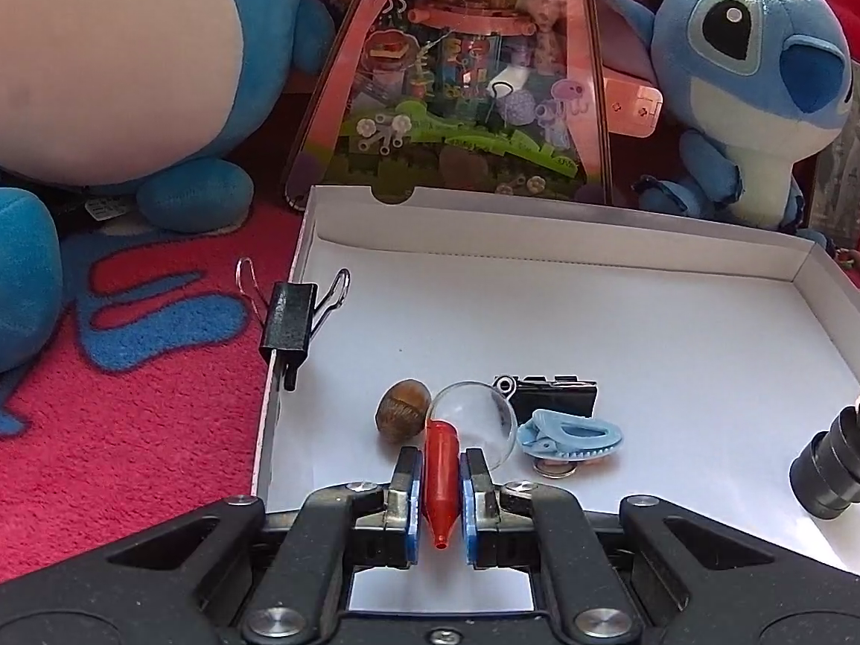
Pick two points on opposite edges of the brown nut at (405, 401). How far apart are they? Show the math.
True size: about 2.3 cm
Edges: (392, 443), (413, 379)
Apparent size = sqrt((413 - 392)^2 + (443 - 379)^2) = 67 px
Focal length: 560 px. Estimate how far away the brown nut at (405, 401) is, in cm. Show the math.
Depth = focal length * true size / apparent size = 560 * 2.3 / 67 = 19.2 cm
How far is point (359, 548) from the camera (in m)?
0.099
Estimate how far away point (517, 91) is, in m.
0.266
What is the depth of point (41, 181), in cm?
21.5
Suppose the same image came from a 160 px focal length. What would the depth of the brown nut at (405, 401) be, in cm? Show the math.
Depth = focal length * true size / apparent size = 160 * 2.3 / 67 = 5.5 cm
